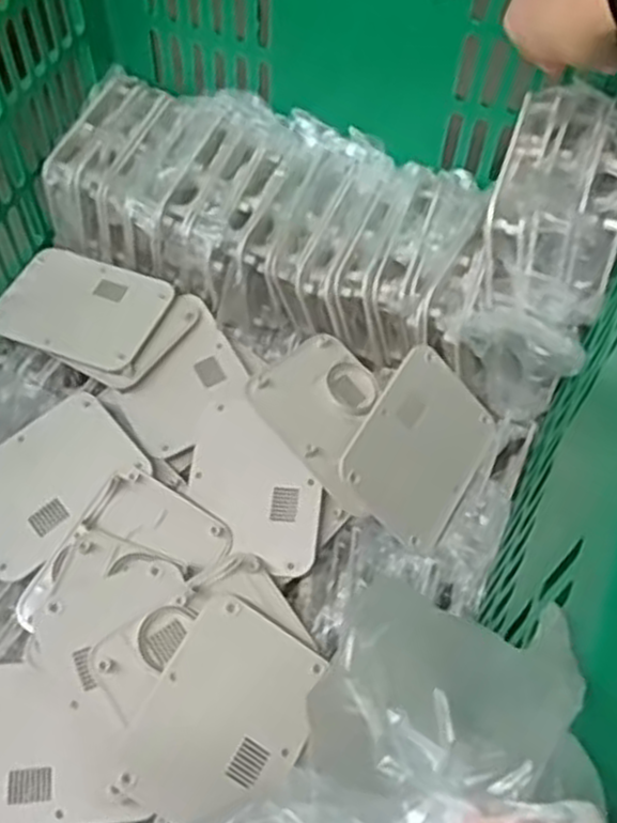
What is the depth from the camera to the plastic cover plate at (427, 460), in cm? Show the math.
Edge pixels: (464, 385), (374, 518)
Real size parallel to the image plane ≈ 11.3 cm
Size in pixels = √((464 - 374)² + (518 - 385)²) = 161 px
Focal length ≈ 840 px
Distance from the camera = focal length · real size / size in pixels = 840 · 11.3 / 161 = 59.0 cm
